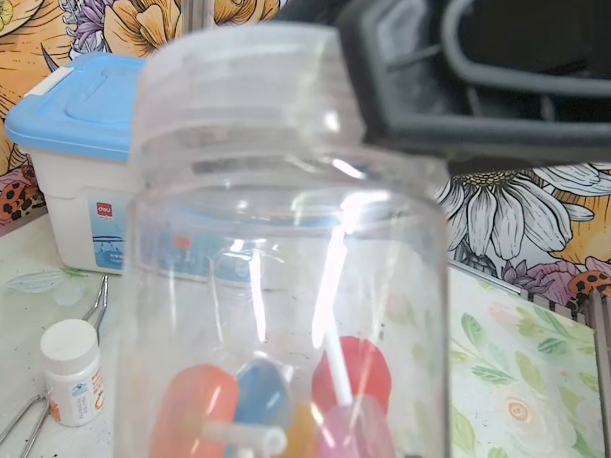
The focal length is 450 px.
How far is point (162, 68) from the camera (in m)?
0.066
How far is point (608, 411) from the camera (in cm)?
48.9
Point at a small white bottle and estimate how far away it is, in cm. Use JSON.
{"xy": [67, 344], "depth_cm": 35.6}
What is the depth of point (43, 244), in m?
0.568
